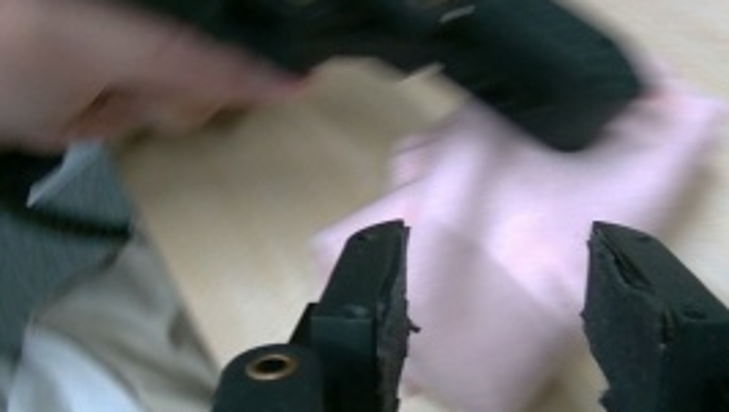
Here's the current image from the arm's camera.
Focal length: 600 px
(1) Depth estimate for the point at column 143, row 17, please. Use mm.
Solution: The camera is 122 millimetres from the point at column 143, row 17.
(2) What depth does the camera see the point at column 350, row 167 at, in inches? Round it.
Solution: About 7 inches.
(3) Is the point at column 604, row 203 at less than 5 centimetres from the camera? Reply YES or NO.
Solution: NO
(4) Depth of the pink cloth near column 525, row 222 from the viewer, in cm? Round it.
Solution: It's 13 centimetres away.
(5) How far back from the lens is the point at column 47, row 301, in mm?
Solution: Maybe 300 millimetres.
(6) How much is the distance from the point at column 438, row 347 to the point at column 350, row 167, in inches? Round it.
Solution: Roughly 3 inches in a straight line.
